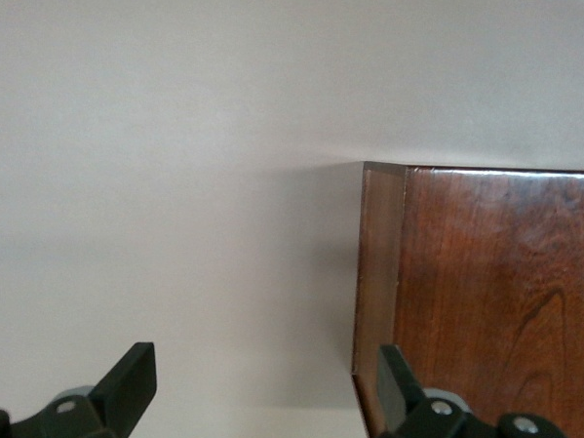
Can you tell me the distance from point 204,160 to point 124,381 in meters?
0.466

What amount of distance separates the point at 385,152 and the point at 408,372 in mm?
468

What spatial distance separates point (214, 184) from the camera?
1.855 ft

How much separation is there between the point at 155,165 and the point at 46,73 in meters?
0.201

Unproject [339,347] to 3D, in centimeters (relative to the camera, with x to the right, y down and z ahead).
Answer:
(7.7, 20.7, 60.6)

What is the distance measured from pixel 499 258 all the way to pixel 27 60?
66.2 cm

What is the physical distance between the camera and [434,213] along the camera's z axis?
35.6 centimetres

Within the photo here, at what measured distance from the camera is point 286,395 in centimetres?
61.9

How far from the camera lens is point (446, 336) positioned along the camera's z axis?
37.6 cm

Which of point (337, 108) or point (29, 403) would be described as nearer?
point (337, 108)

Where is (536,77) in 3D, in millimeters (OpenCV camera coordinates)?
(351, -203, 541)

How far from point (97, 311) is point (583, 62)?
0.816 m

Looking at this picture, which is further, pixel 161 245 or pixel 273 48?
pixel 161 245

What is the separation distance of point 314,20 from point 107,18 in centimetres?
29.2

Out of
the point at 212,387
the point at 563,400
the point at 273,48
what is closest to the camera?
the point at 563,400

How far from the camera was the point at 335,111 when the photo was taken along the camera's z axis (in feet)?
1.799

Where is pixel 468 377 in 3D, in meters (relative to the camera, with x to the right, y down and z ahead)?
(0.180, 0.161, 0.383)

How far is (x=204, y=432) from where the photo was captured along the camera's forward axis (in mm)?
630

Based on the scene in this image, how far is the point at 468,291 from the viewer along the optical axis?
0.368 metres

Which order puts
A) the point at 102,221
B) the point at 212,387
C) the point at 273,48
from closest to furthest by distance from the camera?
the point at 273,48
the point at 102,221
the point at 212,387

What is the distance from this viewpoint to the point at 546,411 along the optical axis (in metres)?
0.389

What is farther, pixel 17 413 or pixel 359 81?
pixel 17 413

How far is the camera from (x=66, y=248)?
0.581 m
